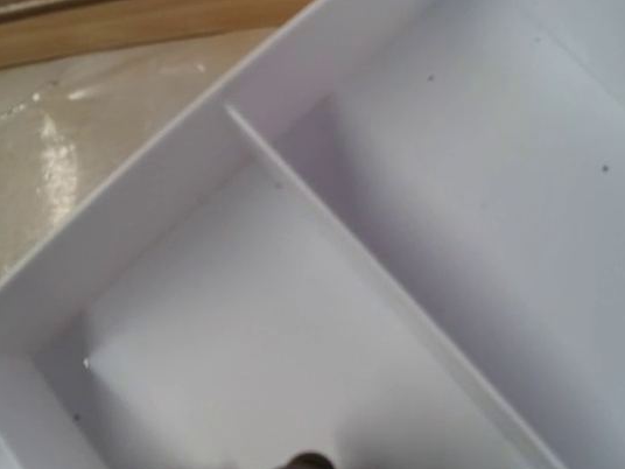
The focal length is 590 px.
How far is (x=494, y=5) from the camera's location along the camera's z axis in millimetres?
149

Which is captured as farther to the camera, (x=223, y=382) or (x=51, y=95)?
(x=51, y=95)

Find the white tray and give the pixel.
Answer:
(390, 195)

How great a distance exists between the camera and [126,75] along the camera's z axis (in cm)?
15.8

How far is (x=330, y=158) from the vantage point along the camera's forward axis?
14.5 cm

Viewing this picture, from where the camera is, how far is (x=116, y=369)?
13.9cm

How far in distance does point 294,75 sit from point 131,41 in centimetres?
5.7

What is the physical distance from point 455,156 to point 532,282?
35 mm

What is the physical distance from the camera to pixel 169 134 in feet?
0.37

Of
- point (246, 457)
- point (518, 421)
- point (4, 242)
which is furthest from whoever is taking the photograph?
point (4, 242)

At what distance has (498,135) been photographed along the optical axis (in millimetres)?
142

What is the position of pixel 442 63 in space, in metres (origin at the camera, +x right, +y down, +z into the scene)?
(0.033, -0.043, 0.147)

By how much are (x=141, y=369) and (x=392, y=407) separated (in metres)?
0.06

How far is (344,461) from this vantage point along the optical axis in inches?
5.10

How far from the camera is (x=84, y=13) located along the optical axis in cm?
14.2

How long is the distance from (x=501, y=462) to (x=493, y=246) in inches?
1.95

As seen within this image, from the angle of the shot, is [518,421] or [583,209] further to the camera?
[583,209]

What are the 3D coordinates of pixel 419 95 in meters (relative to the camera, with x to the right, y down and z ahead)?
(0.027, -0.035, 0.146)
